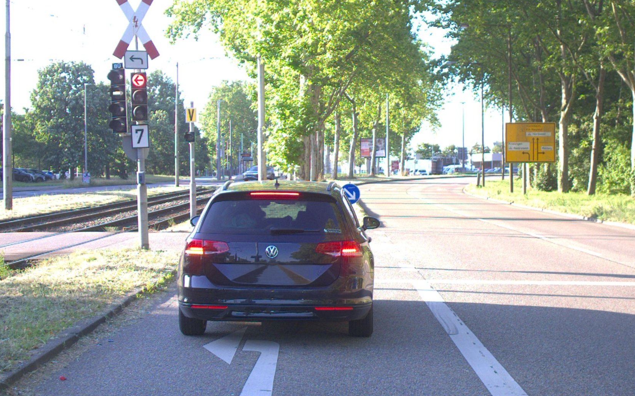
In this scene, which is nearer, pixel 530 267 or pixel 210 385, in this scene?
pixel 210 385

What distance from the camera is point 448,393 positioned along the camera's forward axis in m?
9.40

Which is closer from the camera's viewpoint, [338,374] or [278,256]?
[338,374]

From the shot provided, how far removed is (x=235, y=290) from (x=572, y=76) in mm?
70157

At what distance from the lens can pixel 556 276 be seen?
19.8 metres

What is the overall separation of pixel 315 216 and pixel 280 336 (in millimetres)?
1214

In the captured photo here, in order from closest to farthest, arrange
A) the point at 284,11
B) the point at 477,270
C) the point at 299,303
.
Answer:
1. the point at 299,303
2. the point at 477,270
3. the point at 284,11

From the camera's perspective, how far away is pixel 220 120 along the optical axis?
113ft

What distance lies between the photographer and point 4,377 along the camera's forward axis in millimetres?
9220

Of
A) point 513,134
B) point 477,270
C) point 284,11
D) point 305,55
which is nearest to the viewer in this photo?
point 477,270

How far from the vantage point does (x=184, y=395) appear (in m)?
9.14

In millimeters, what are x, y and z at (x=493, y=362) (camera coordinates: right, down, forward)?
(1447, 1351, 10783)

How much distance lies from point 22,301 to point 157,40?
8943 mm

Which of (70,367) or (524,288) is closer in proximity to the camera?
(70,367)

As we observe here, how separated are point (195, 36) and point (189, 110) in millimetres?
35867

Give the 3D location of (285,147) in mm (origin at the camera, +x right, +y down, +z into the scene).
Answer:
(-1166, -1794, 47411)

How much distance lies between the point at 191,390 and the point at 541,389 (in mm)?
2531

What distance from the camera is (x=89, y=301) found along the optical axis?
1398 centimetres

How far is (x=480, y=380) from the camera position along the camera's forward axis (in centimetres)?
989

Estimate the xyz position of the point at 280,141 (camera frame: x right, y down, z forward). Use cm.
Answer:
(-133, -204, 4752)

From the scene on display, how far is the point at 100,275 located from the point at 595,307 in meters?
6.47

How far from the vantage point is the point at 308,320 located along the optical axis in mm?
11336

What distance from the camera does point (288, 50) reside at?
47.9 m
